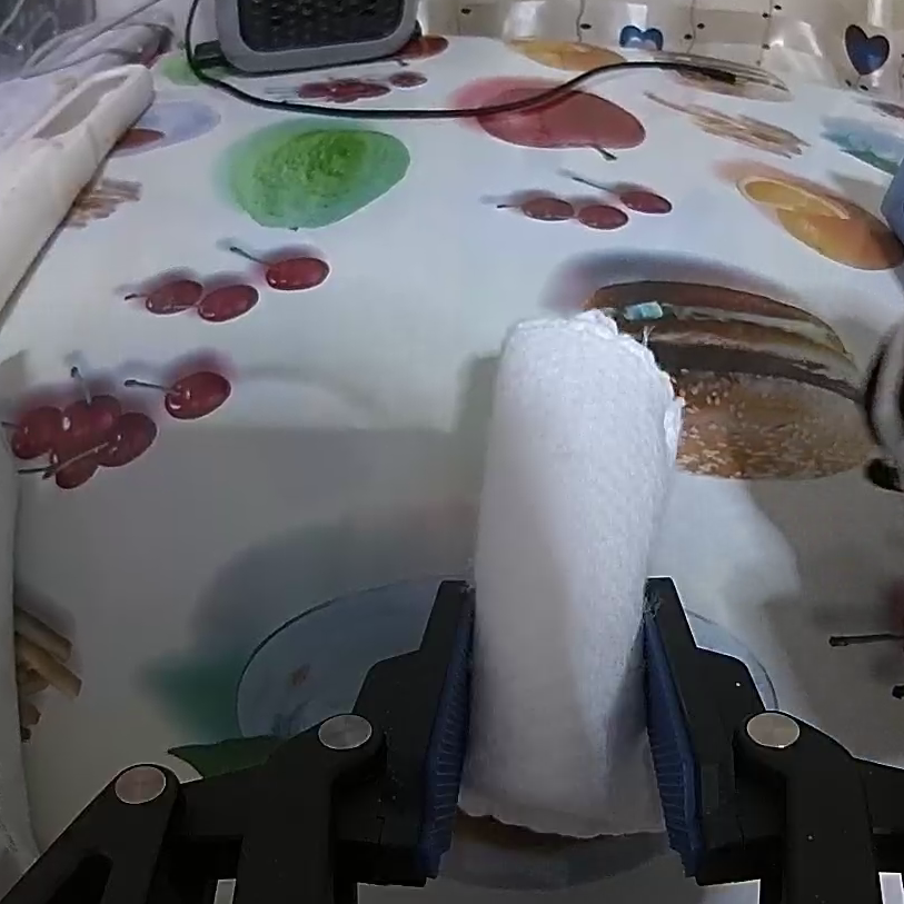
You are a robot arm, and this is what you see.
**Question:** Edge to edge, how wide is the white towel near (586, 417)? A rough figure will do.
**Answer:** 3 centimeters

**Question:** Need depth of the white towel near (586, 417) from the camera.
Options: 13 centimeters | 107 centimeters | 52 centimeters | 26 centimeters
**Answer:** 13 centimeters

